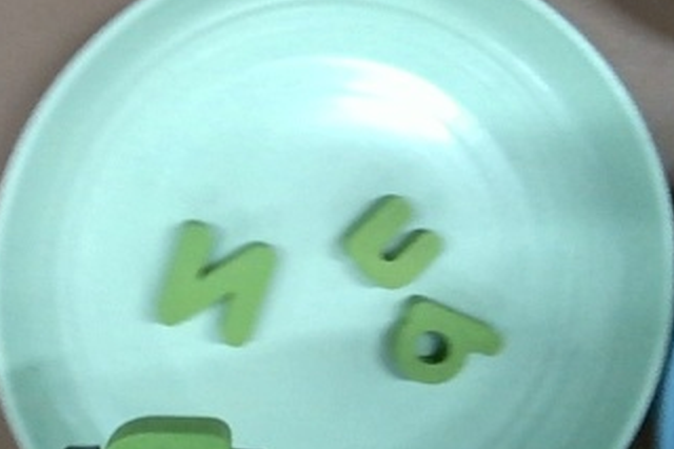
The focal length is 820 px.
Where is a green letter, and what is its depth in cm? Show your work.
Pixel: (234, 281)
Edge pixels: (168, 268), (263, 298)
Size in pixels = sqrt((263 - 168)**2 + (298 - 268)**2) = 100 px
Real size ~ 2.9 cm
Distance from the camera = focal length * real size / size in pixels = 820 * 2.9 / 100 = 23.8 cm
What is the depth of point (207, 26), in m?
0.23
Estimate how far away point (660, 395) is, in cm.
24.5
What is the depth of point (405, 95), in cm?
24.6
